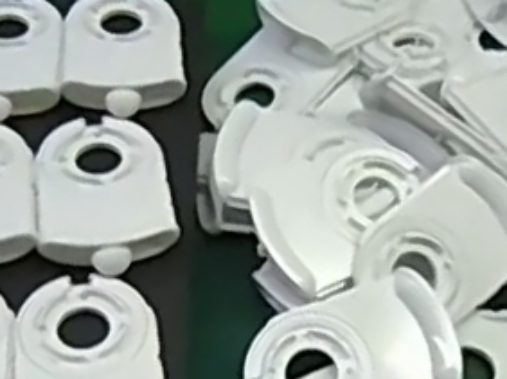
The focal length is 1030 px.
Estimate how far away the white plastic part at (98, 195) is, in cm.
44.6
